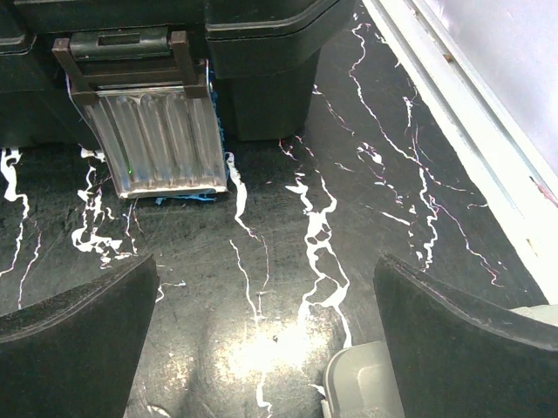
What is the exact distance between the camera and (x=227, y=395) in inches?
7.27

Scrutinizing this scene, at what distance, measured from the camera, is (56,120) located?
0.223m

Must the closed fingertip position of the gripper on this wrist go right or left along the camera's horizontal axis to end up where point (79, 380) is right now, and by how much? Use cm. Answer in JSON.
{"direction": "left", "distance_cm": 3.5}

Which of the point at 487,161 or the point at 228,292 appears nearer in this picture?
the point at 228,292

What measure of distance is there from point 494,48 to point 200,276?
0.974 feet

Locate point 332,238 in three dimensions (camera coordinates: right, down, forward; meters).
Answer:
(0.032, 0.017, 0.226)

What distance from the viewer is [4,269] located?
0.698ft

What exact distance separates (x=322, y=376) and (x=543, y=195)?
20.4 cm

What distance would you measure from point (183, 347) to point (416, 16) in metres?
0.342

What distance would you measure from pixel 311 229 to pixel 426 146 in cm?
10.2

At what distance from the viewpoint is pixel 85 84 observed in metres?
0.166

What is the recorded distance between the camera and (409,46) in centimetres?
33.2

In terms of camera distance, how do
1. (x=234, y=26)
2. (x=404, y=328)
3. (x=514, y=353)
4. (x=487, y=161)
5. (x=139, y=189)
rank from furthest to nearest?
(x=487, y=161)
(x=139, y=189)
(x=234, y=26)
(x=404, y=328)
(x=514, y=353)

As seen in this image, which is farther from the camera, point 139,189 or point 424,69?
point 424,69

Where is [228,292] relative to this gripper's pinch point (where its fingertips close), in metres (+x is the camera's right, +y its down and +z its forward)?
(-0.016, 0.027, 0.060)

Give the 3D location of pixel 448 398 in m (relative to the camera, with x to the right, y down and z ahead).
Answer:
(0.039, 0.044, 0.088)

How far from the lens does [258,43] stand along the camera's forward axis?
153 mm

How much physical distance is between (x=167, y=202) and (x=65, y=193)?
0.220 ft

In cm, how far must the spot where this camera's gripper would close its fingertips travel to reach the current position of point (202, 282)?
7.3

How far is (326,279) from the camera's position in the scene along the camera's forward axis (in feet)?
0.700

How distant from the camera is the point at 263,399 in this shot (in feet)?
0.604

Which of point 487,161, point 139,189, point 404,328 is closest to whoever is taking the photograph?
point 404,328

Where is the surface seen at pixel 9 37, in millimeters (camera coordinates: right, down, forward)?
(-106, -67, 144)

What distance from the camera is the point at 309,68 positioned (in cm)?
20.8

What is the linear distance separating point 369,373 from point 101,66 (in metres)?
0.170

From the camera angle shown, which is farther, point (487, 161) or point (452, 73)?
point (452, 73)

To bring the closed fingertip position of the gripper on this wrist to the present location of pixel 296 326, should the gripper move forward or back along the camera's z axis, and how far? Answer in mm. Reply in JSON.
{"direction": "forward", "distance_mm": 52}
